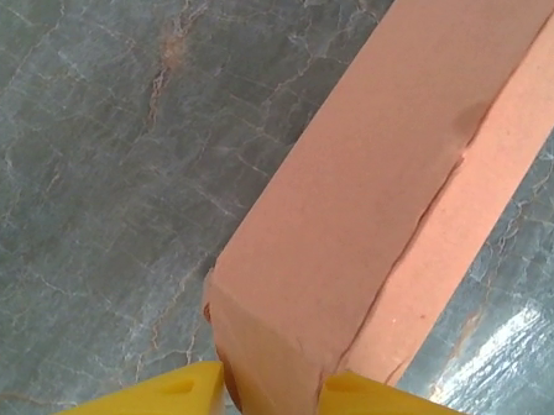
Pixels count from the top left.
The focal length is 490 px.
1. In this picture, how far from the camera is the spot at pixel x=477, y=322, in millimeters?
204 mm
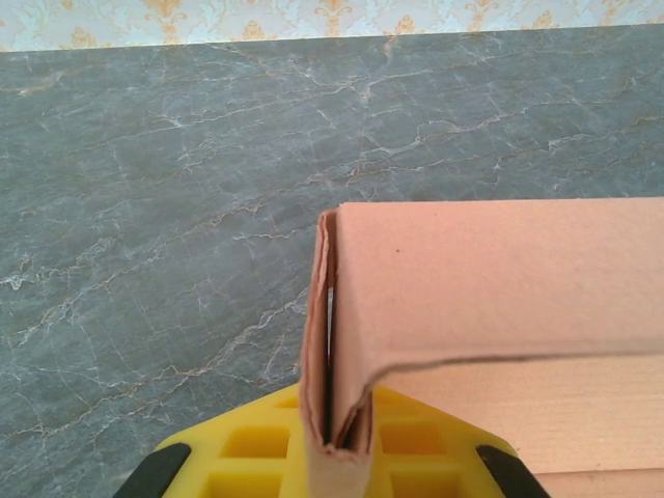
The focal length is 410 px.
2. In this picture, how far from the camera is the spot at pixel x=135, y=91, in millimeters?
297 mm
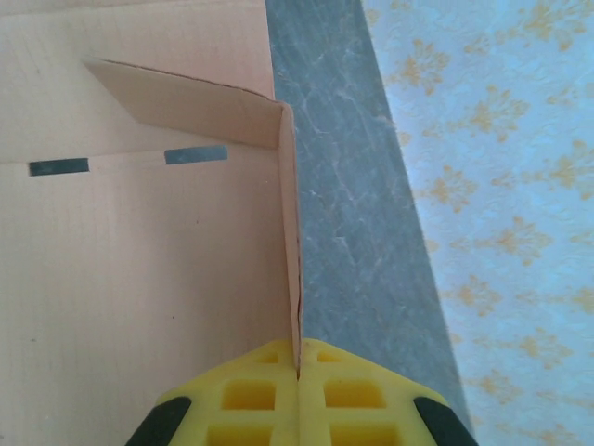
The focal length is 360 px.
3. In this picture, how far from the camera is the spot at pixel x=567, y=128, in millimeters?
339 mm
